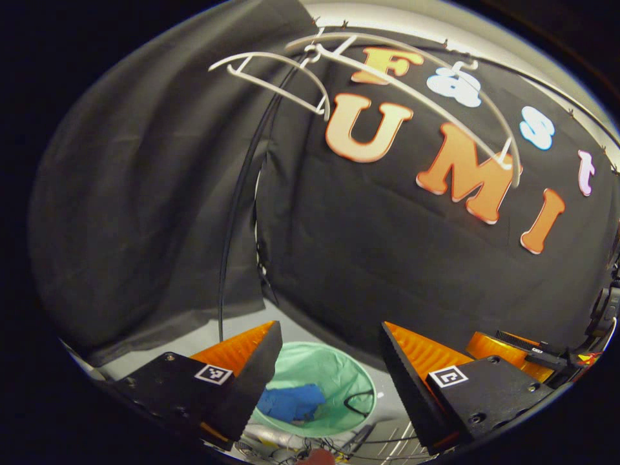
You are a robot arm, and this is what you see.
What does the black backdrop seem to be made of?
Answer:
Dark fabric
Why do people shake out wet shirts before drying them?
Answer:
To reduce wrinkles
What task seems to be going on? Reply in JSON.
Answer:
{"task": "hanging clothes from a laundry basket"}
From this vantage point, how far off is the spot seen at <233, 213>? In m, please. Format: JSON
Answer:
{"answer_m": 0.444}
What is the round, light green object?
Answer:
It is an open basket or bin with a blue cloth inside.
